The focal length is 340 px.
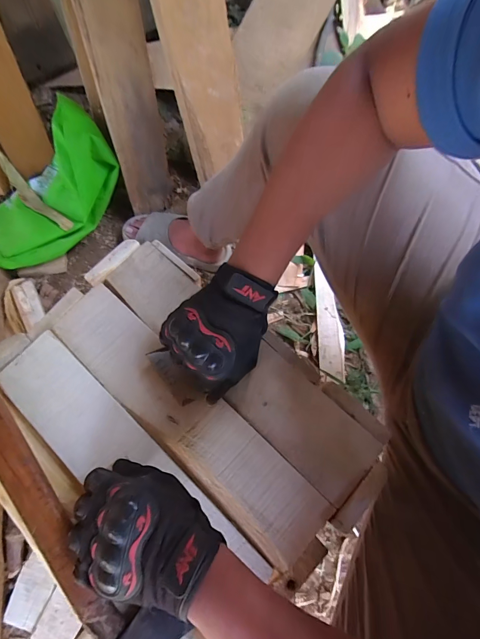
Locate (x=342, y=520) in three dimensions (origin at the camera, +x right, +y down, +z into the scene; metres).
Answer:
(0.106, 0.217, 0.375)

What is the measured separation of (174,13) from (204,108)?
160mm

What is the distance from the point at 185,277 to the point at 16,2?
1244mm

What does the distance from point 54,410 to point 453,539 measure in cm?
45.4

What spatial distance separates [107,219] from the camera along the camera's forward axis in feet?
3.05

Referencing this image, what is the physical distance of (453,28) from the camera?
26.0 centimetres

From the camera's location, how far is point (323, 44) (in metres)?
0.96

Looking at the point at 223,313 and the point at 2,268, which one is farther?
the point at 2,268

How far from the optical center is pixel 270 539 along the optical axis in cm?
37.3

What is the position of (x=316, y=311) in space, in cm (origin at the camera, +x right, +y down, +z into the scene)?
(17.6, -1.8, 83.8)

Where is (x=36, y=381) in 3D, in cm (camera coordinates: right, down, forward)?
(-25.7, 7.8, 40.0)

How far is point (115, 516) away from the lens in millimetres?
297

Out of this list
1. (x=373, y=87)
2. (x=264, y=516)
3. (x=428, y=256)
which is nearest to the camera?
(x=373, y=87)

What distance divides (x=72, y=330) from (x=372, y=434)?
15.55 inches

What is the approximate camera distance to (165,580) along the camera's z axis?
10.51 inches

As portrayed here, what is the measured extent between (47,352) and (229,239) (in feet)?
1.46

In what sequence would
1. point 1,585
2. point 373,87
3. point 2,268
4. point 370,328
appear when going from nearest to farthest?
point 373,87 < point 370,328 < point 1,585 < point 2,268

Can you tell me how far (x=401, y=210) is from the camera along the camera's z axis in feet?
1.37

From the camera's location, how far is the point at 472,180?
423mm

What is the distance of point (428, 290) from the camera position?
0.44m

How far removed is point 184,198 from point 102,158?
0.24 m

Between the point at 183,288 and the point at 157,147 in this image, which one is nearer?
the point at 183,288

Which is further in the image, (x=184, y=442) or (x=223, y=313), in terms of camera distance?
(x=184, y=442)
